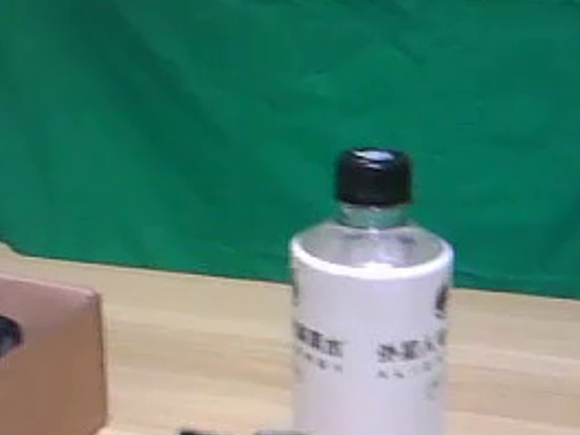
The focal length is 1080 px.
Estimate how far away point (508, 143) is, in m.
0.95
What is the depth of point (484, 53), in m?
0.94
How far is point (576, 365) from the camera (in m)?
0.68
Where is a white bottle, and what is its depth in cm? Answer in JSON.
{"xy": [370, 383], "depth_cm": 42.9}
